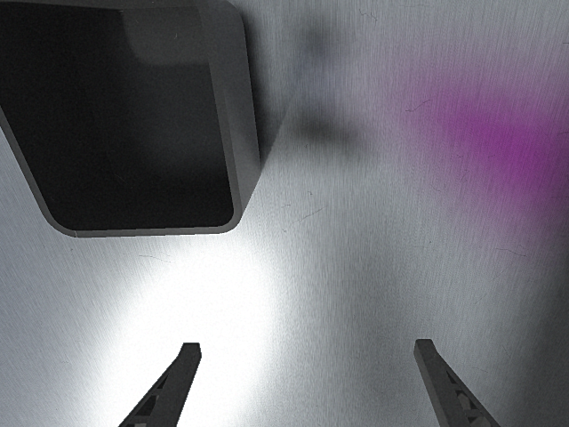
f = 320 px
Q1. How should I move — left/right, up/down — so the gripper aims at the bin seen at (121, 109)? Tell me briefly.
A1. Shift 0.112m left and 0.077m up.

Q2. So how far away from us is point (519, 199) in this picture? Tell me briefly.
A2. Close to 0.224m.

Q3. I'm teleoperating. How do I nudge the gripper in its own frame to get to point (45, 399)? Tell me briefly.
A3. The fingertips need to go 0.269m left, 0.206m down and 0.132m forward.

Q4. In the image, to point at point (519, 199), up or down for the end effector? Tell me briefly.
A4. Up, as the camera sees it.

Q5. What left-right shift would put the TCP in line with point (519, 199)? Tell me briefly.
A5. 0.147m right, roughly.

